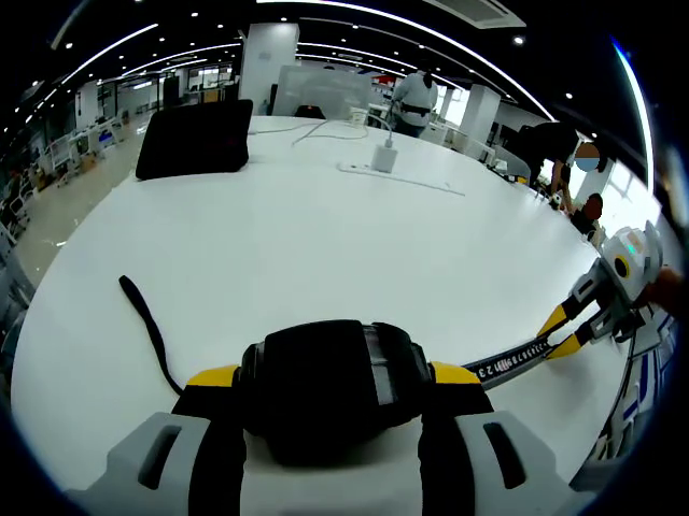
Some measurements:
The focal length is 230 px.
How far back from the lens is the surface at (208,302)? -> Approximately 16.9cm.
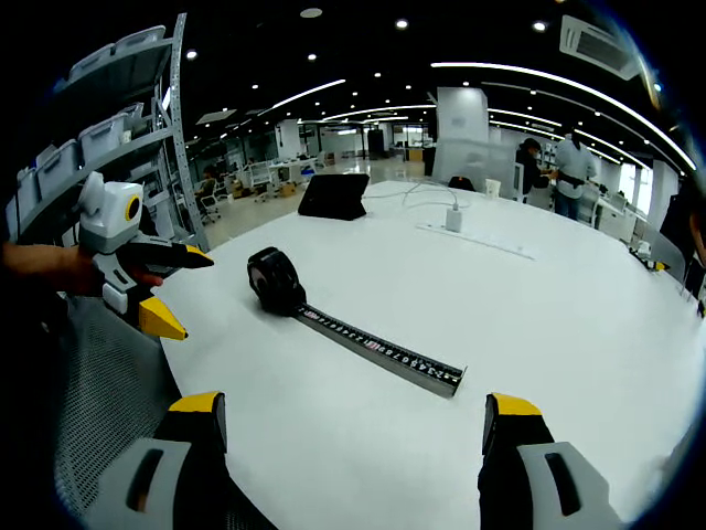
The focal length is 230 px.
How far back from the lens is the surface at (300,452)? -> Approximately 16.0cm.
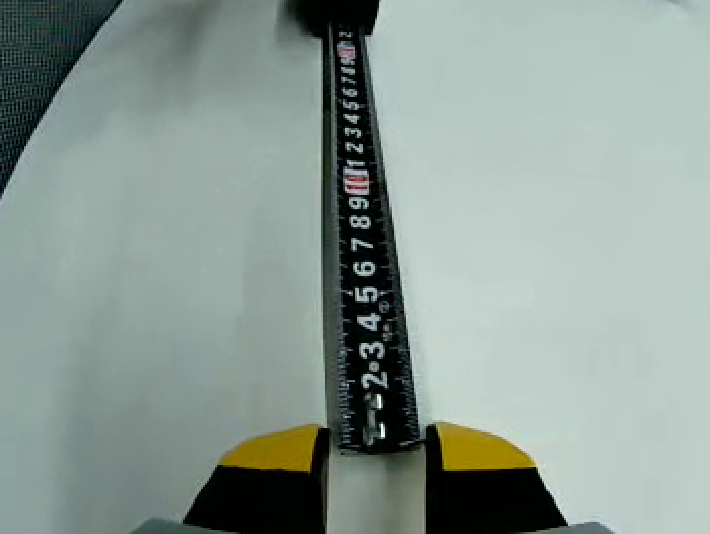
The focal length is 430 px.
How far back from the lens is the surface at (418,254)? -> Approximately 16.6cm.
